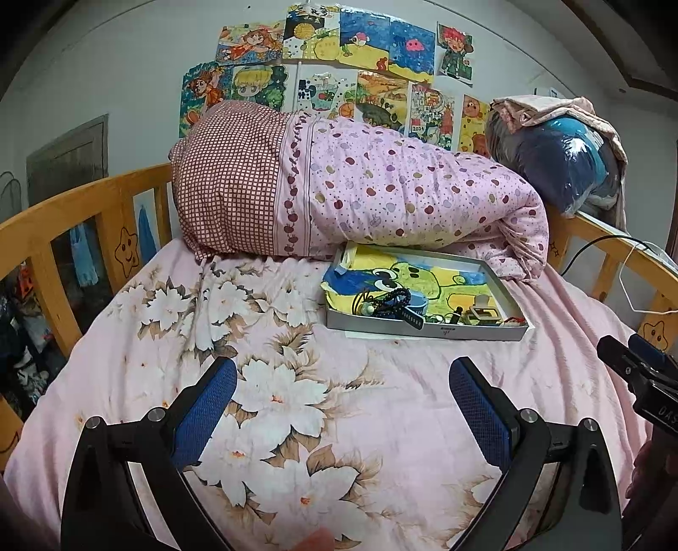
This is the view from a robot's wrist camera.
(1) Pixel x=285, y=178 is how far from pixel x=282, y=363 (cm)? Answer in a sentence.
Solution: The actual distance between pixel x=282, y=363 and pixel x=285, y=178 is close to 35.2cm.
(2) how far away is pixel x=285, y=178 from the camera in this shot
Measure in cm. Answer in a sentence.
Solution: Along the camera's viewing axis, pixel x=285, y=178 is 47.5cm out.
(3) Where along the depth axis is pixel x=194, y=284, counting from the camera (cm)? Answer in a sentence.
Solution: The estimated depth of pixel x=194, y=284 from the camera is 42.6cm.
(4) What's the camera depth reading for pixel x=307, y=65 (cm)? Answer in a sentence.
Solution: From the viewpoint of this photo, pixel x=307, y=65 is 84.7cm away.
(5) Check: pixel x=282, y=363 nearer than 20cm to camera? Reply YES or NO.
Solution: NO
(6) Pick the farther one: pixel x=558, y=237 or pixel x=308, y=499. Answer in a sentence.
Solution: Of pixel x=558, y=237 and pixel x=308, y=499, the more remote from the camera is pixel x=558, y=237.
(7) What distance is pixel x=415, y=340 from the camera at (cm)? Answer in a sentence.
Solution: The distance between the lens and pixel x=415, y=340 is 37.2cm.
